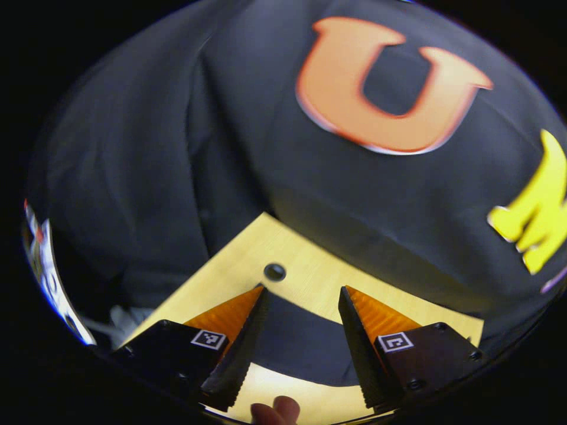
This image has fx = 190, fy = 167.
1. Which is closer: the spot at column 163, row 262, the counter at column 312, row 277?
counter at column 312, row 277
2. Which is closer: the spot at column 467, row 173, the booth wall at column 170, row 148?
spot at column 467, row 173
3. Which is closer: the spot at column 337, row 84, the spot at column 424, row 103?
spot at column 424, row 103
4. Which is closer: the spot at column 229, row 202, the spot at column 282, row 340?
spot at column 282, row 340
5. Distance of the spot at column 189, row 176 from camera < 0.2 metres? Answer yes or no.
no
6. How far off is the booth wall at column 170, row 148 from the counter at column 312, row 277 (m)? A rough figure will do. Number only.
0.54
